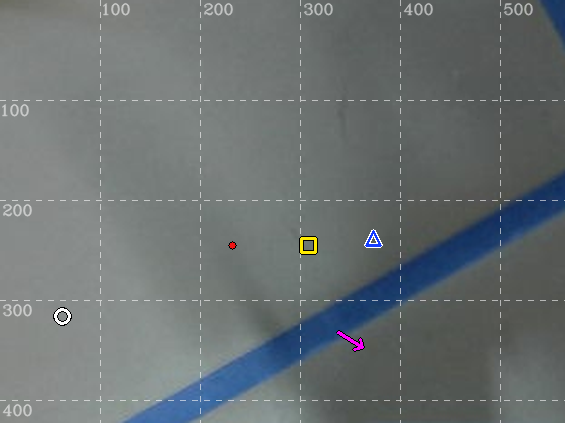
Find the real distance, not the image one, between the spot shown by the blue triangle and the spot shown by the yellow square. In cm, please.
2.0 cm
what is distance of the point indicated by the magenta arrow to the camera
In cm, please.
25.0 cm
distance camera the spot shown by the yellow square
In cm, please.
25.2 cm
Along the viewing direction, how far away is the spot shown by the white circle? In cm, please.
26.2 cm
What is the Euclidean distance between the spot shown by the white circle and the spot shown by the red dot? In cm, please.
5.7 cm
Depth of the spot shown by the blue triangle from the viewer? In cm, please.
24.9 cm
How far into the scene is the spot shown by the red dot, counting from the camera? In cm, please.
25.5 cm
